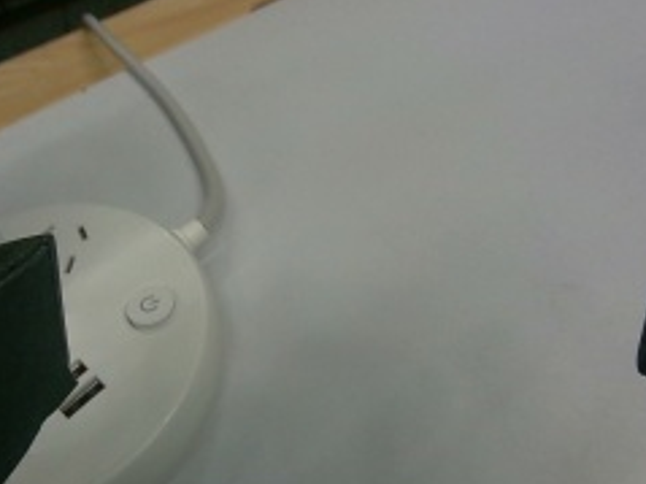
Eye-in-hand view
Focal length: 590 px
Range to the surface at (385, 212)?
About 0.249 metres.
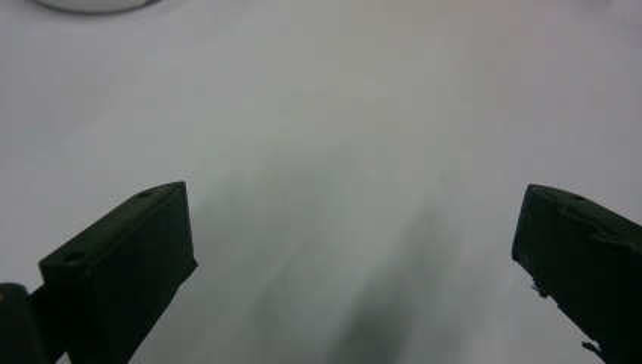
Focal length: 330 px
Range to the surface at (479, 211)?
About 0.155 metres.
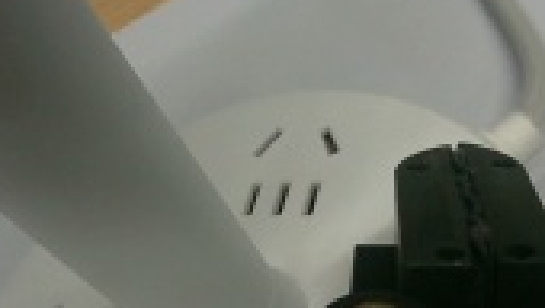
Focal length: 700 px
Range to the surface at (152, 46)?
About 0.242 metres.
